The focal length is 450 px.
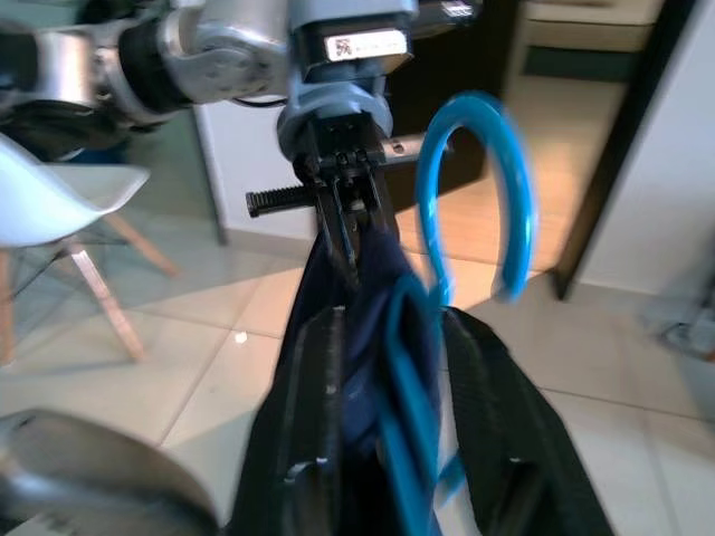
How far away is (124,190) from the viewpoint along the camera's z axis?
1064mm

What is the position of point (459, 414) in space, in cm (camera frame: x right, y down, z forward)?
(2.0, 3.0, 8.7)

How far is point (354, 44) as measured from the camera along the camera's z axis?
0.224 metres

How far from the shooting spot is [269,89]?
0.319 meters

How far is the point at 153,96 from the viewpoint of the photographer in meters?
0.331

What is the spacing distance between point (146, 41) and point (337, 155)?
0.594ft

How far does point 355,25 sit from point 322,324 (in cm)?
18.0

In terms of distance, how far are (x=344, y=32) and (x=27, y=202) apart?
100.3cm

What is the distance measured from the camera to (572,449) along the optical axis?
71 millimetres

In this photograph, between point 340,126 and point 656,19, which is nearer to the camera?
point 340,126

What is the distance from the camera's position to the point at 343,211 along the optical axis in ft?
0.787

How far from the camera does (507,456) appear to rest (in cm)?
6.8

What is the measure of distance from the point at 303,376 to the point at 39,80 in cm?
33.7

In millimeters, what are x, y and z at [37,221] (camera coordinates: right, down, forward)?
(-692, -82, 976)

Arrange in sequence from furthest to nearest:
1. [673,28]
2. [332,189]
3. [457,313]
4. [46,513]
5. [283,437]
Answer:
[673,28]
[46,513]
[332,189]
[457,313]
[283,437]

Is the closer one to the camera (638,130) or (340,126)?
(340,126)

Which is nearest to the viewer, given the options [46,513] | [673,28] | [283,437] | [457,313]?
[283,437]

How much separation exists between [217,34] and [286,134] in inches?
3.48

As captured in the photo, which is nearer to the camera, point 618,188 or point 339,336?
point 339,336

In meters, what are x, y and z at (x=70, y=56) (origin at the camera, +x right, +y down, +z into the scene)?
(-0.199, -0.141, 0.315)

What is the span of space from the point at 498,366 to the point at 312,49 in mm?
195

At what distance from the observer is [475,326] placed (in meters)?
0.097

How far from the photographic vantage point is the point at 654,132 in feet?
3.350
